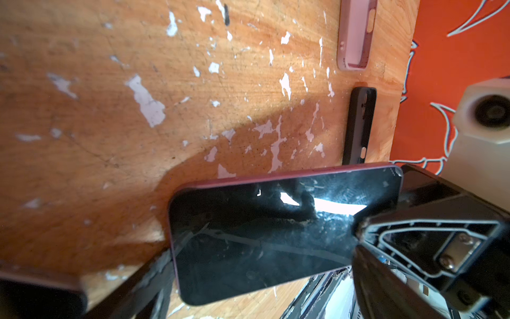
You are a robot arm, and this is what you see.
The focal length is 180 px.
To be horizontally centred in the wrist-camera photo, does the pink case at pixel (355, 39) need to move right or left?
left
is the phone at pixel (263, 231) down or up from the pink case at pixel (355, 39) in the photo? one word answer
down
Which direction, right or left, gets the pink case at pixel (355, 39) over to the phone?
left
To get the pink case at pixel (355, 39) over to the phone, would it have to move closer to the camera or farther from the camera?
closer
